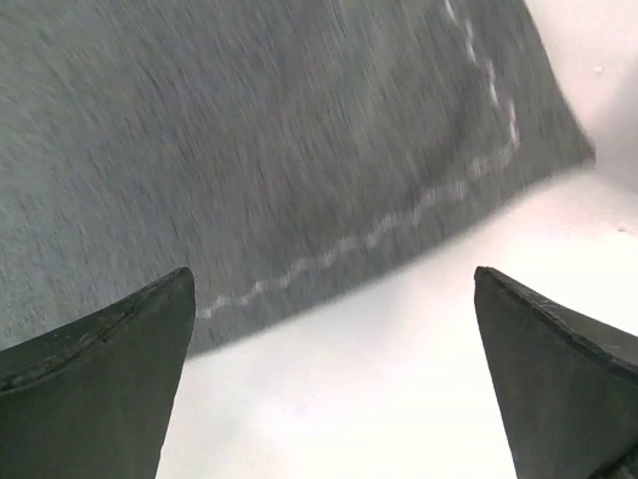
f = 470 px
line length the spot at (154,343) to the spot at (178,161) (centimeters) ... 12.8
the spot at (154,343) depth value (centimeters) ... 12.0
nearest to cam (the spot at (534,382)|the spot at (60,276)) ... spot at (534,382)
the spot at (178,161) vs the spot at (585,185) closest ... spot at (585,185)
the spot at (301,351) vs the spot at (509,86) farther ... spot at (301,351)
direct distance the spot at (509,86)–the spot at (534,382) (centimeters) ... 12.2
